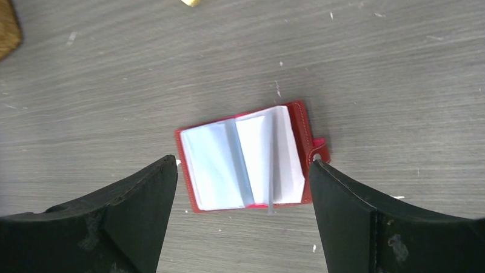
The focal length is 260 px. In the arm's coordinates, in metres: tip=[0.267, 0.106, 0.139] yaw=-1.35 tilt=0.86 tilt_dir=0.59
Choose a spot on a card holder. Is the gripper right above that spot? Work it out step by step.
Card holder: pixel (243, 192)
Where the gripper would land: (286, 143)
Offset right in the picture: about -0.051 m
Offset up in the picture: about -0.058 m
Picture right, in the arm's axes = (cos(yaw), sin(yaw)) = (cos(-1.35), sin(-1.35)) = (0.219, -0.976)
Picture up, in the arm's axes = (-sin(yaw), cos(yaw)) = (0.976, 0.219)
Move = offset right * picture right + offset up * picture up = -0.051 * (0.219, -0.976) + (-0.058) * (0.976, 0.219) = (-0.068, 0.037) m
New position = tip + move = (0.267, 0.106) + (-0.068, 0.037) = (0.199, 0.143) m
Length of the move = sqrt((-0.068)^2 + 0.037^2) = 0.077 m
Lined up (within 0.02 m)? 0.077 >= 0.02, so no
